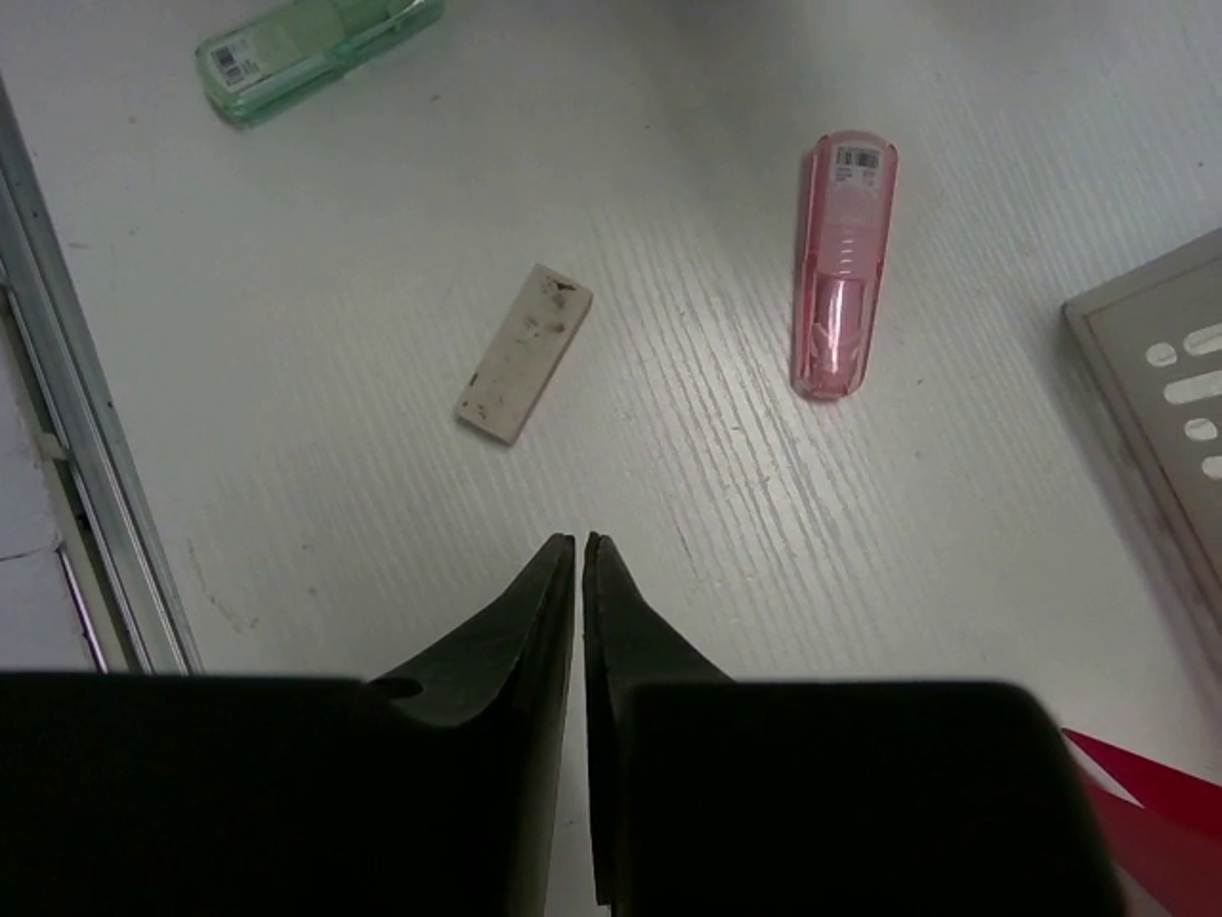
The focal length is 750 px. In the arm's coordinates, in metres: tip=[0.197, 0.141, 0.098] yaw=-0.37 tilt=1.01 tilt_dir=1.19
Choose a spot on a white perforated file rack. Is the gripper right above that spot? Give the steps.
White perforated file rack: pixel (1148, 329)
Going straight down, the gripper lands at: (586, 555)
Error right in the picture ≈ 0.163 m
Error up in the picture ≈ 0.066 m
Picture right, in the arm's axes = (cos(yaw), sin(yaw)) = (cos(-0.37), sin(-0.37)) = (0.932, -0.362)
Picture up, in the arm's axes = (-sin(yaw), cos(yaw)) = (0.362, 0.932)
Move = error right × picture right + error up × picture up = 0.163 × (0.932, -0.362) + 0.066 × (0.362, 0.932) = (0.176, 0.003) m
New position = tip + move = (0.197, 0.141) + (0.176, 0.003) = (0.373, 0.144) m
Distance to move = √(0.176² + 0.003²) = 0.176 m
Lined up (within 0.02 m)? 0.176 ≥ 0.02, so no
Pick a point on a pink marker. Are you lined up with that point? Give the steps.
Pink marker: pixel (854, 163)
Going straight down, the gripper lands at: (586, 555)
Error right in the picture ≈ 0.083 m
Error up in the picture ≈ 0.123 m
Picture right, in the arm's axes = (cos(yaw), sin(yaw)) = (cos(-0.37), sin(-0.37)) = (0.932, -0.362)
Picture up, in the arm's axes = (-sin(yaw), cos(yaw)) = (0.362, 0.932)
Move = error right × picture right + error up × picture up = 0.083 × (0.932, -0.362) + 0.123 × (0.362, 0.932) = (0.122, 0.085) m
New position = tip + move = (0.197, 0.141) + (0.122, 0.085) = (0.319, 0.226) m
Distance to move = √(0.122² + 0.085²) = 0.149 m
Lined up (within 0.02 m)? 0.149 ≥ 0.02, so no
